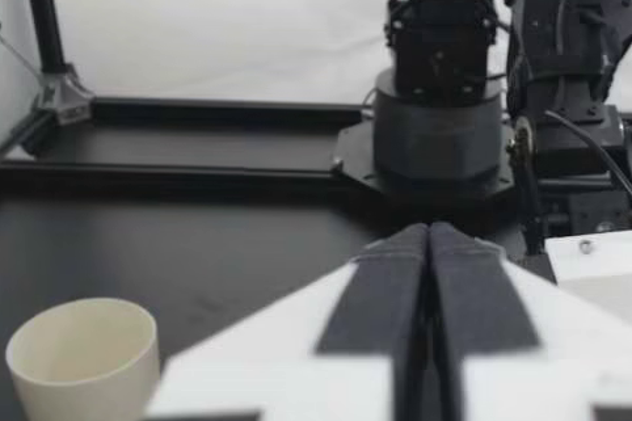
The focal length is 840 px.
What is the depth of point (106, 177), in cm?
71.2
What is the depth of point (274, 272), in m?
0.611
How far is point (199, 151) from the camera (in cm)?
76.6
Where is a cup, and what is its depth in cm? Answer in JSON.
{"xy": [84, 360], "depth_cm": 46.2}
